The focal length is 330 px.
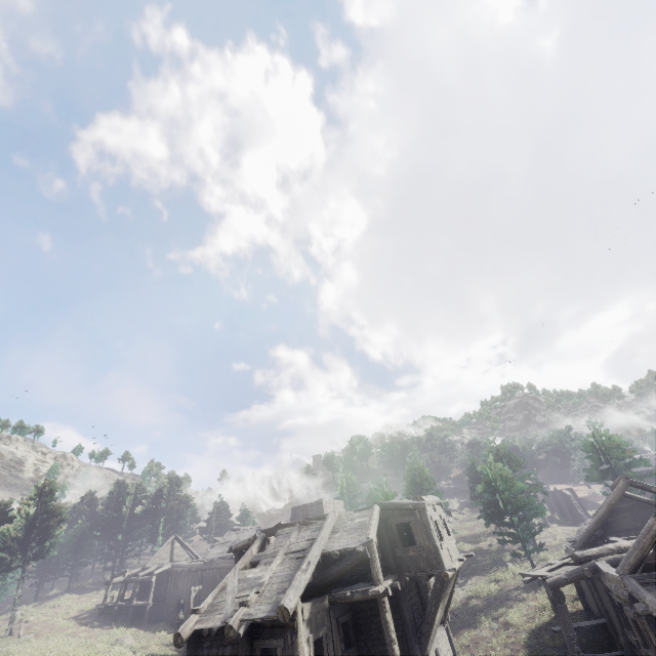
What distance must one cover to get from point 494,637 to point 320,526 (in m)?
14.8

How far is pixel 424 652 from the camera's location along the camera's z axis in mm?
13539

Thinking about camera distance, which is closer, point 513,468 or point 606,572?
point 606,572

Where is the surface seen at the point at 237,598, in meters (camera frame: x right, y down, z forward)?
(-3.76, 11.18, 13.58)

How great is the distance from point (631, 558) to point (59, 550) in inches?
2766

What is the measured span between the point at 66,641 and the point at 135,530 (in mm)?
41366

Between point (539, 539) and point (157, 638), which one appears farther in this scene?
point (539, 539)

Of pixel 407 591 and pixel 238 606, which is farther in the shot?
pixel 407 591

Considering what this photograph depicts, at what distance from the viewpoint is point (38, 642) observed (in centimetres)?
2173

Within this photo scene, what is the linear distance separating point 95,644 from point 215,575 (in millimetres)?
15715

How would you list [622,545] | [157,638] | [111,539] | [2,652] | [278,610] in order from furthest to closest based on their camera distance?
[111,539]
[157,638]
[2,652]
[622,545]
[278,610]

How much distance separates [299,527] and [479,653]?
13695 mm

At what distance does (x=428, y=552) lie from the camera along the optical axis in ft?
49.0

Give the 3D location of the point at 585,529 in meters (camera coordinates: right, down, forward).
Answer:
(15.30, 11.96, 19.47)

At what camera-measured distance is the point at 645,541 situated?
11914 mm

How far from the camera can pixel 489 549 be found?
39.2 meters

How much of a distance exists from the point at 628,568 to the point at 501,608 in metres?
16.4

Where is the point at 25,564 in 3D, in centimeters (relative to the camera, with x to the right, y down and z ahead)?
(-3209, 2503, 3475)

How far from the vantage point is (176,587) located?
37.6 meters

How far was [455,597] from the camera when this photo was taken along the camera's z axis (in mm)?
27375

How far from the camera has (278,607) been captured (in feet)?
38.2

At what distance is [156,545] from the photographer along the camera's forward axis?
53.3 m

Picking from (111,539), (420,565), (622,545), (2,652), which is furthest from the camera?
(111,539)
